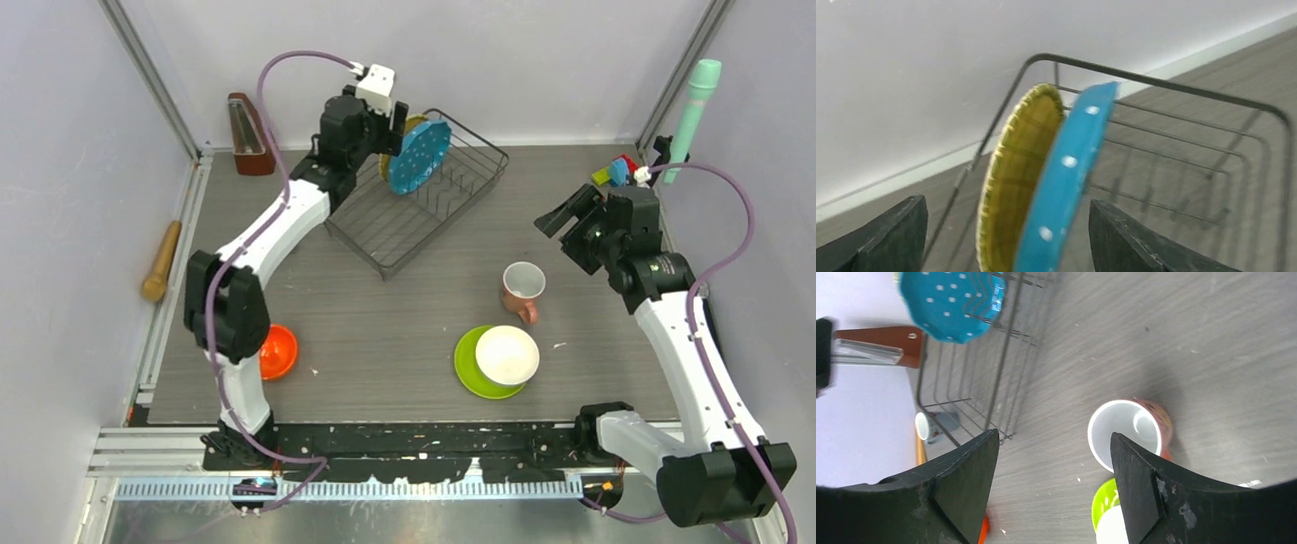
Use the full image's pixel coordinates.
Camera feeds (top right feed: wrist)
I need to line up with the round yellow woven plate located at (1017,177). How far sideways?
Right: 0.6 centimetres
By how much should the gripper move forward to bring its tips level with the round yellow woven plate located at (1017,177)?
9.5 centimetres
